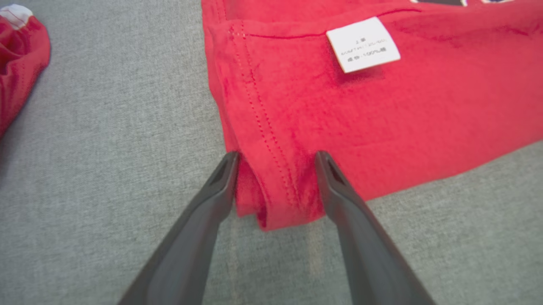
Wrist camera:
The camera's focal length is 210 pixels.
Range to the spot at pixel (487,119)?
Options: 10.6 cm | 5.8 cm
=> 10.6 cm
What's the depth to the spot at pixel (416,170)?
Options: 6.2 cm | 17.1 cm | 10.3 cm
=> 10.3 cm
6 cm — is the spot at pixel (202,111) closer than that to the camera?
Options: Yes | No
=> No
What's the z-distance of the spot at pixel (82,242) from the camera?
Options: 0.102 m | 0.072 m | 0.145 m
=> 0.102 m
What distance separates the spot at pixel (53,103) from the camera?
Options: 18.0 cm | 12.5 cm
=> 12.5 cm
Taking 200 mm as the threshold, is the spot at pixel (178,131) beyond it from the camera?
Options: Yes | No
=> No
